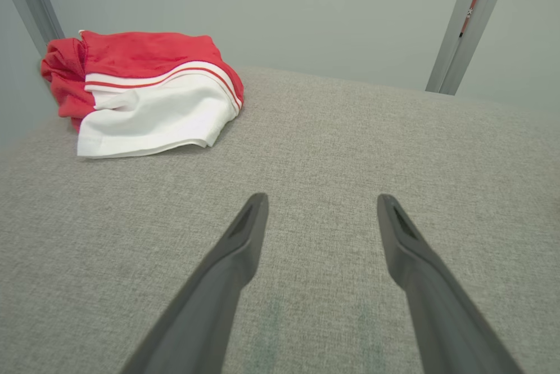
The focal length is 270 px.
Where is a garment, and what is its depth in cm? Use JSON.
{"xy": [148, 90], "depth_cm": 21.8}
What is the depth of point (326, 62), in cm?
66.1
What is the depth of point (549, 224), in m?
0.197
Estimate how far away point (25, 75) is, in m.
0.588
